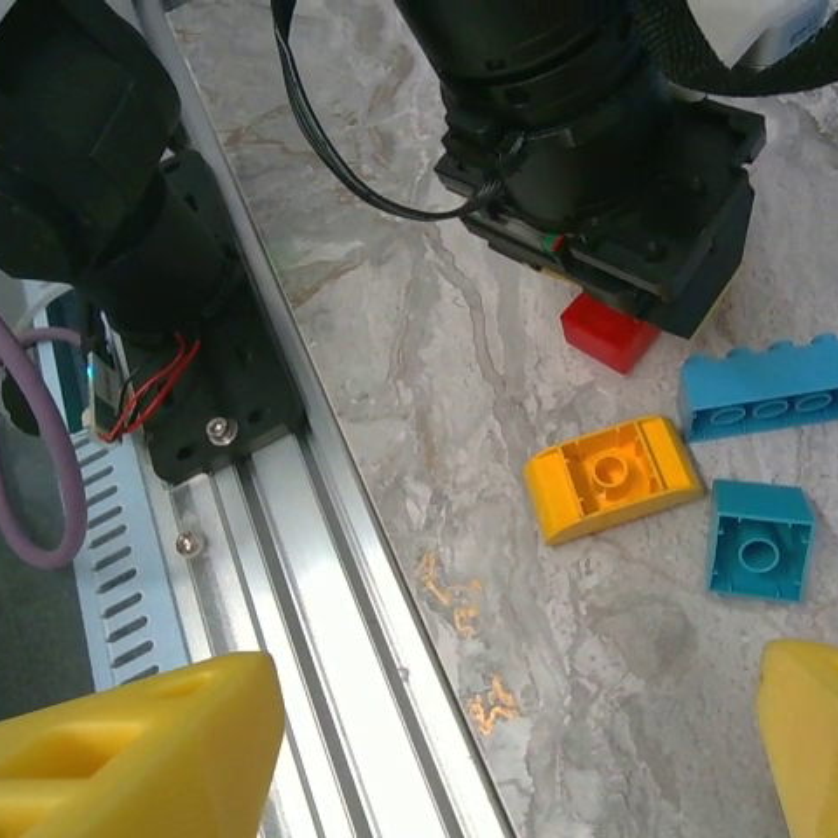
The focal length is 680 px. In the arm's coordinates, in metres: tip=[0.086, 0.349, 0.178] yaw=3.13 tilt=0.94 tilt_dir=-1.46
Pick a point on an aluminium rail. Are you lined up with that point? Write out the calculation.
Aluminium rail: at (351, 576)
Spot straight below the gripper: (594, 737)
Gap right in the image: about -0.093 m
Gap up in the image: about 0.061 m
Image right, in the arm's axes = (cos(yaw), sin(yaw)) = (cos(3.13), sin(3.13)) = (-1.000, 0.012)
Image up, in the arm's axes = (-sin(yaw), cos(yaw)) = (-0.012, -1.000)
Move = gap right * image right + gap up * image up = -0.093 * (-1.000, 0.012) + 0.061 * (-0.012, -1.000) = (0.092, -0.062) m
Goal = tip + move = (0.086, 0.349) + (0.092, -0.062) = (0.178, 0.287) m
Length of the move = sqrt(0.092^2 + (-0.062)^2) = 0.111 m
Lined up (within 0.02 m)? 0.111 >= 0.02, so no
